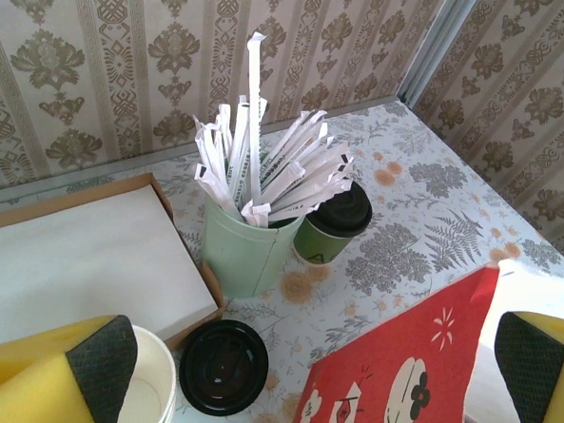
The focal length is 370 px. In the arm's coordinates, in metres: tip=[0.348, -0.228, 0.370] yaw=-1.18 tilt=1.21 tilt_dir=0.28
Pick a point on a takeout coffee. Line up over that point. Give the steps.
Takeout coffee: pixel (331, 225)
Where the gripper would land: below the picture
Gap right in the picture ≈ 0.088 m
Gap up in the picture ≈ 0.223 m
Picture right, in the arm's axes = (cos(yaw), sin(yaw)) = (cos(-1.18), sin(-1.18)) = (0.381, -0.925)
Picture up, in the arm's axes = (-sin(yaw), cos(yaw)) = (0.925, 0.381)
Move = gap right · picture right + gap up · picture up = 0.088 · (0.381, -0.925) + 0.223 · (0.925, 0.381) = (0.240, 0.004) m
Goal = tip + move = (0.348, -0.228) + (0.240, 0.004) = (0.588, -0.224) m
Distance to move = √(0.240² + 0.004²) = 0.240 m
Lined up to begin with (within 0.02 m)? 0.240 ≥ 0.02, so no
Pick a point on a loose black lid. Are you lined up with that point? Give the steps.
Loose black lid: pixel (223, 367)
Where the gripper would land: below the picture
Gap right in the picture ≈ -0.007 m
Gap up in the picture ≈ 0.091 m
Picture right, in the arm's axes = (cos(yaw), sin(yaw)) = (cos(-1.18), sin(-1.18)) = (0.381, -0.925)
Picture up, in the arm's axes = (-sin(yaw), cos(yaw)) = (0.925, 0.381)
Move = gap right · picture right + gap up · picture up = -0.007 · (0.381, -0.925) + 0.091 · (0.925, 0.381) = (0.082, 0.041) m
Goal = tip + move = (0.348, -0.228) + (0.082, 0.041) = (0.430, -0.187) m
Distance to move = √(0.082² + 0.041²) = 0.092 m
Lined up (within 0.02 m)? 0.092 ≥ 0.02, so no
